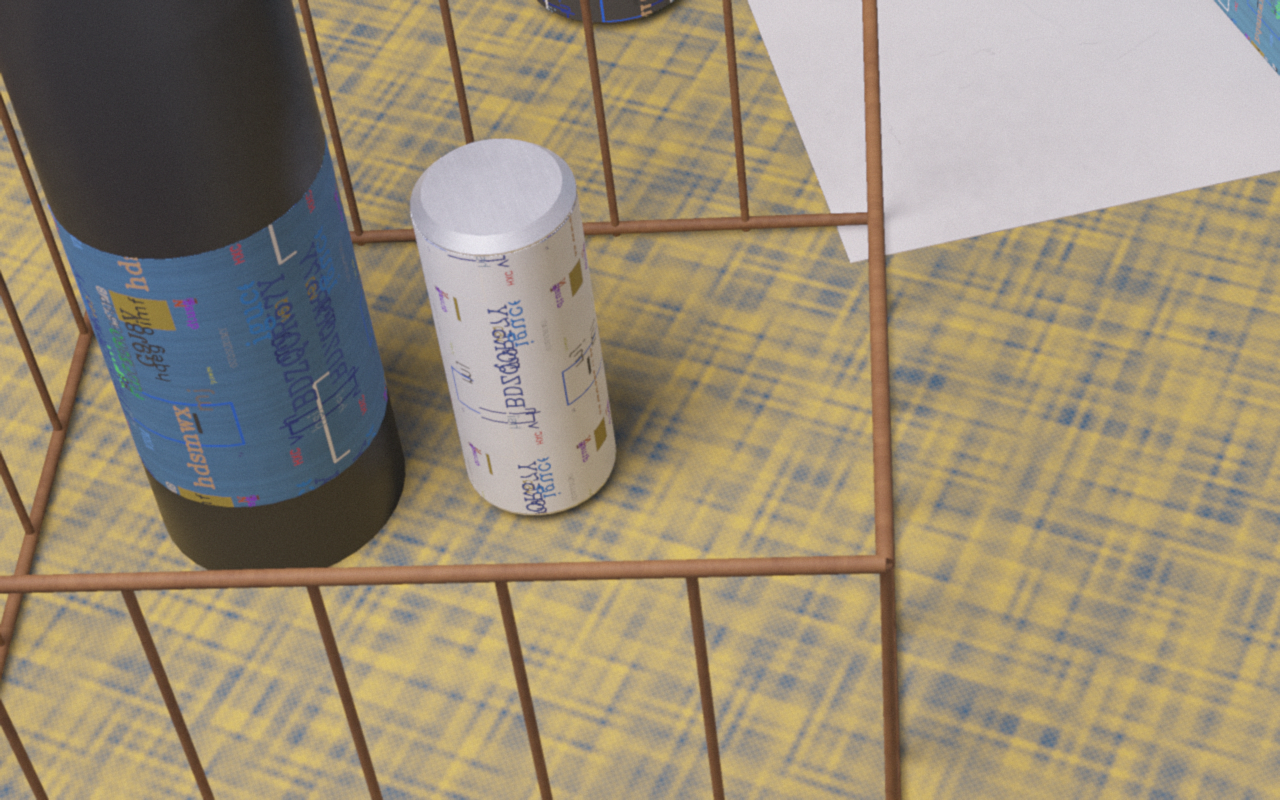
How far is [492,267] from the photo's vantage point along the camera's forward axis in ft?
2.545

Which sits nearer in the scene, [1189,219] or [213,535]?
[213,535]

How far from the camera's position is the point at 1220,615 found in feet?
2.670

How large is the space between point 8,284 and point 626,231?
243mm

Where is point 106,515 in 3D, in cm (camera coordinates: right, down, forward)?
(-19.0, 4.1, 88.9)

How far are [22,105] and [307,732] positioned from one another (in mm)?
227

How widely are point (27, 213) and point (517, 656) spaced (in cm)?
41.9

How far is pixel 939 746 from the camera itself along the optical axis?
2.591ft

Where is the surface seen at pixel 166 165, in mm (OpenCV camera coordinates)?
(-137, -68, 720)

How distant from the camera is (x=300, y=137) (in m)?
0.750

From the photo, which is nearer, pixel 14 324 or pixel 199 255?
pixel 199 255

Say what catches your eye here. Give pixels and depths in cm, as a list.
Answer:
- can (516, 323): 79.4 cm

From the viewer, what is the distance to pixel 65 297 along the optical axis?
96.7cm

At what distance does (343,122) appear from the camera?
1022mm

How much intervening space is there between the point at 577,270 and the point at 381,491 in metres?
0.119

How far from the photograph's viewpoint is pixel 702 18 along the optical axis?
41.20 inches

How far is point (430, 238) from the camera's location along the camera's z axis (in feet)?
2.553

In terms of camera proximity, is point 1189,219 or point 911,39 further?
point 911,39
